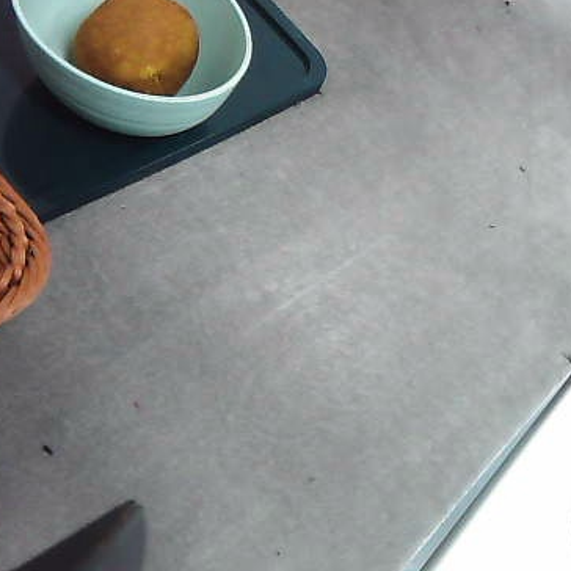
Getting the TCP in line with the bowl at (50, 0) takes 16.9 cm to the left and 11.0 cm up.
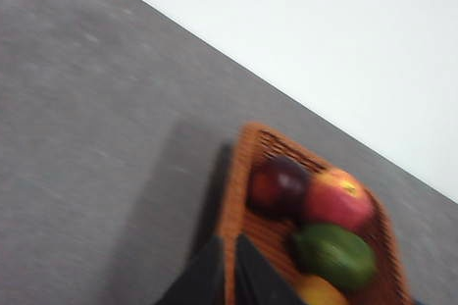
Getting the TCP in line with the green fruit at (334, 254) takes 9.4 cm to the right and 16.5 cm down.
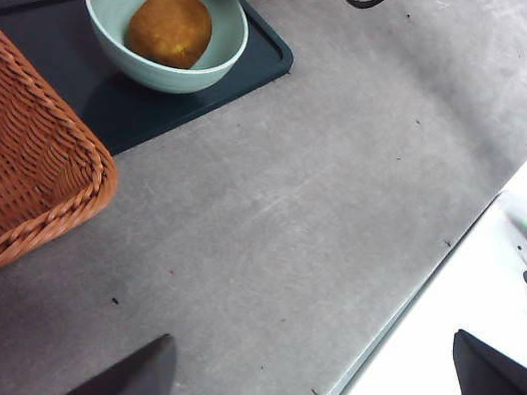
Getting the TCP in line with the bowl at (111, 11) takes 16.9 cm to the left and 11.2 cm up.
